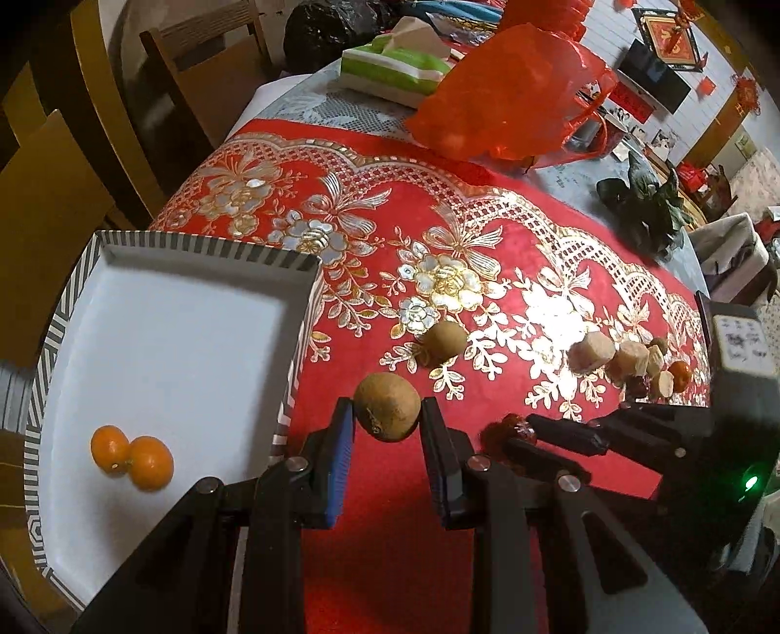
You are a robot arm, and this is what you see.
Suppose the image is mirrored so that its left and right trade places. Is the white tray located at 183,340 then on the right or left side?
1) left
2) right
2) right
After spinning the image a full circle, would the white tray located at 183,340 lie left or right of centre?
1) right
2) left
2) left
